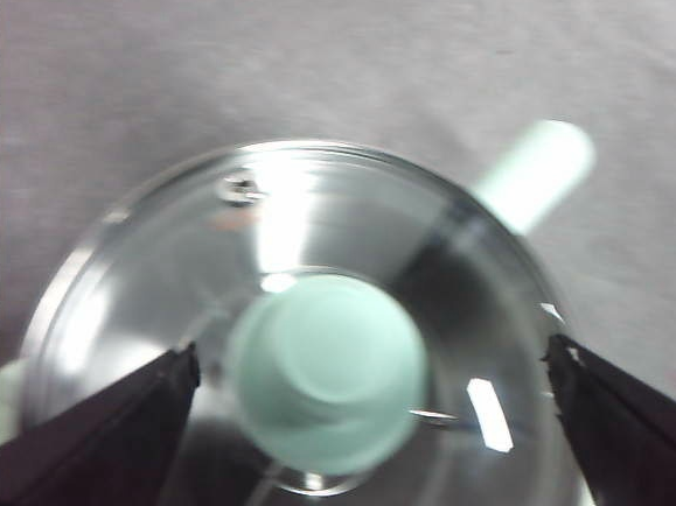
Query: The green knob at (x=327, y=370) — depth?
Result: It's 0.114 m away.
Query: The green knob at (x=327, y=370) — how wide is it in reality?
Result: About 0.049 m.
